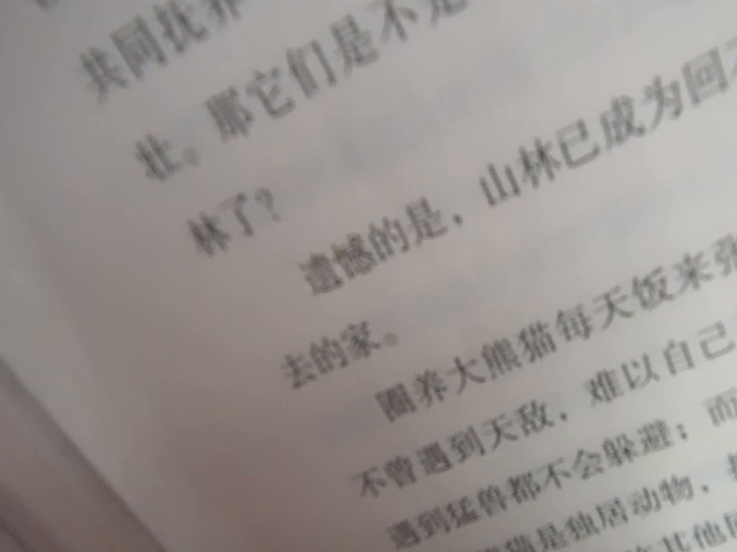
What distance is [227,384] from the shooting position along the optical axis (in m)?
0.083

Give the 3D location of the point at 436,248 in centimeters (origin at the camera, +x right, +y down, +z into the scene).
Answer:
(0.8, -0.3, 6.9)

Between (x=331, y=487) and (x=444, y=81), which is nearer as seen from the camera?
(x=444, y=81)

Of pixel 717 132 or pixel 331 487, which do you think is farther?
pixel 331 487

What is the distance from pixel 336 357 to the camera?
7.7cm

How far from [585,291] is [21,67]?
61 millimetres

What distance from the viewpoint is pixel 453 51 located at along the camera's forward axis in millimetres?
62

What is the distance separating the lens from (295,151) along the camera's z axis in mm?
69

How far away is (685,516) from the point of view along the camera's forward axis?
0.234 ft

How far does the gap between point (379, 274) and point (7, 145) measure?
4.1 centimetres

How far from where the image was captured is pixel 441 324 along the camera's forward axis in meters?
0.072

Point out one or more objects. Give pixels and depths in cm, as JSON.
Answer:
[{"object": "open book", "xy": [609, 273], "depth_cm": 6.4}]

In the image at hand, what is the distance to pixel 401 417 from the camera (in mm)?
78

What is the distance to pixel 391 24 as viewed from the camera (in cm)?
6.3

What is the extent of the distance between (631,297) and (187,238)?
4.9cm

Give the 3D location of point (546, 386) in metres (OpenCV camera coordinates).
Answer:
(0.021, 0.012, 0.071)
